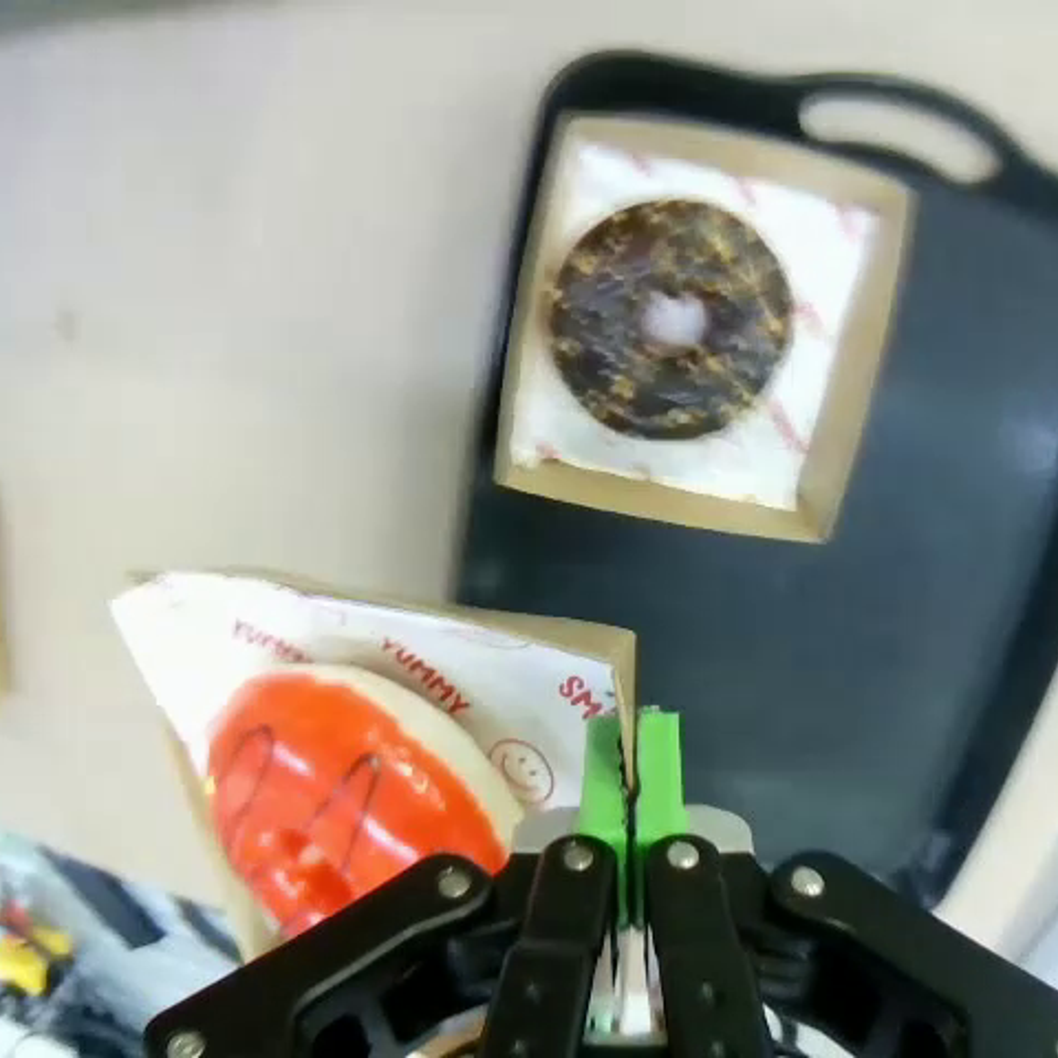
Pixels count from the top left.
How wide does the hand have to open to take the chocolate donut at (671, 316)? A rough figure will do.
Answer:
9 centimeters
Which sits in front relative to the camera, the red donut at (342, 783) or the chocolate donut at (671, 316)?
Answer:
The red donut
